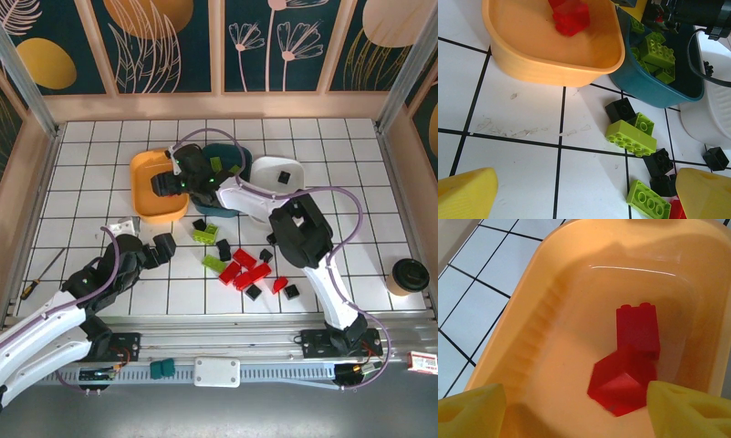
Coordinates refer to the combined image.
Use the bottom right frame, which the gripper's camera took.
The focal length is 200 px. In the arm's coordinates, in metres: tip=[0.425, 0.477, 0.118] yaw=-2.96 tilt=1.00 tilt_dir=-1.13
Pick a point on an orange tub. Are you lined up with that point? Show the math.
Orange tub: pixel (525, 342)
Spot straight below the gripper: (602, 402)
Offset right in the picture ≈ -0.077 m
Offset up in the picture ≈ 0.061 m
Picture right, in the arm's axes = (cos(yaw), sin(yaw)) = (cos(-2.96), sin(-2.96)) = (-0.984, -0.181)
Picture up, in the arm's axes = (-sin(yaw), cos(yaw)) = (0.181, -0.984)
Move = offset right · picture right + offset up · picture up = -0.077 · (-0.984, -0.181) + 0.061 · (0.181, -0.984) = (0.087, -0.046) m
Target = tip + move = (0.425, 0.477) + (0.087, -0.046) = (0.512, 0.431) m
Distance to move = √(0.087² + (-0.046)²) = 0.098 m
Lined up (within 0.02 m)? 0.098 ≥ 0.02, so no
